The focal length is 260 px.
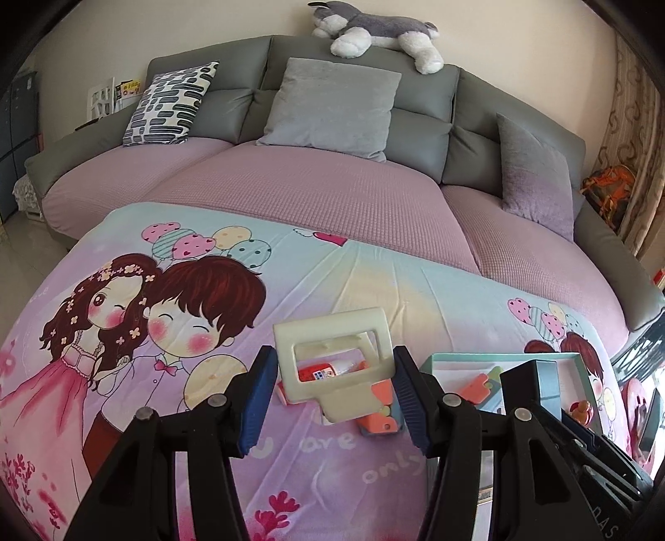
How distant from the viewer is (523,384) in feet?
0.38

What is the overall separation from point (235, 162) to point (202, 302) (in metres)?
0.47

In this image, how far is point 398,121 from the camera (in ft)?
2.38

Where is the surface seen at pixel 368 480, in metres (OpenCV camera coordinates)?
(0.030, 0.158, 0.162)

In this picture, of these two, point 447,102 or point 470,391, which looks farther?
point 447,102

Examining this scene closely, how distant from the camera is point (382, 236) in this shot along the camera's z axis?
424 mm

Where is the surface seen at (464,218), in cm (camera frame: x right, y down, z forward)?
(36.6, -18.7, 62.0)

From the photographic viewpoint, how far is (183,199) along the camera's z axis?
0.43m

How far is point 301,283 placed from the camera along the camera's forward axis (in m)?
0.30

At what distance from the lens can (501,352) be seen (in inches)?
10.46

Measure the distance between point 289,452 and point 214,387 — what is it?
8.8 centimetres

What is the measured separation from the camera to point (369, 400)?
0.340ft

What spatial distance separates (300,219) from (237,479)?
38.0cm

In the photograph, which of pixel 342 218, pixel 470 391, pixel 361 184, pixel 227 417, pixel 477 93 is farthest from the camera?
pixel 477 93

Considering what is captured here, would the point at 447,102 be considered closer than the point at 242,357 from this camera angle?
No

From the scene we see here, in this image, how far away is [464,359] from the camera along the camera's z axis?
8.99 inches

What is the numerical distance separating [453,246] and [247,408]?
47.4 centimetres

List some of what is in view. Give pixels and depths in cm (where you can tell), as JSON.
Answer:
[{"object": "cartoon-print cloth", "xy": [156, 388], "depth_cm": 18.2}, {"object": "grey sectional sofa", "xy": [423, 91], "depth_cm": 70.0}, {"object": "cartoon-print sheet", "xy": [124, 333], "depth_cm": 20.6}, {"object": "plush husky", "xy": [374, 29]}]
